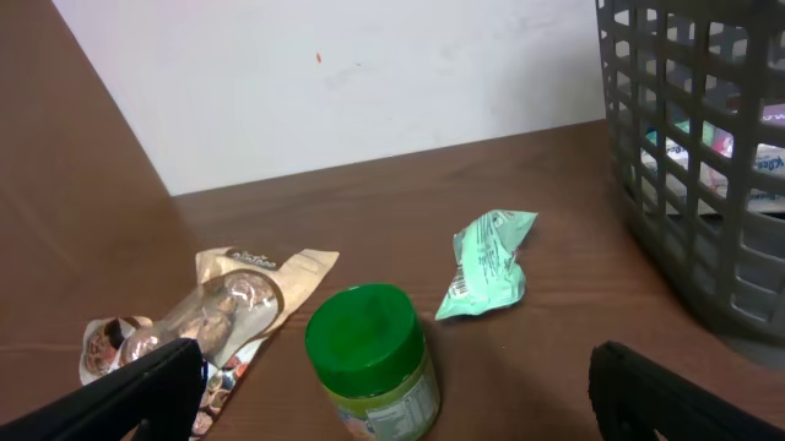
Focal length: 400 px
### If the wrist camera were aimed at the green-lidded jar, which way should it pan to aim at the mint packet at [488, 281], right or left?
right

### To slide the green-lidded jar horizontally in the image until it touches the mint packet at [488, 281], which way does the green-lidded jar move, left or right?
right

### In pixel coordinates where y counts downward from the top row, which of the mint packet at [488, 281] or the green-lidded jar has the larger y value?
the green-lidded jar

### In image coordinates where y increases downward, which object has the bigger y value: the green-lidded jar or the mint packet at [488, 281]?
the green-lidded jar

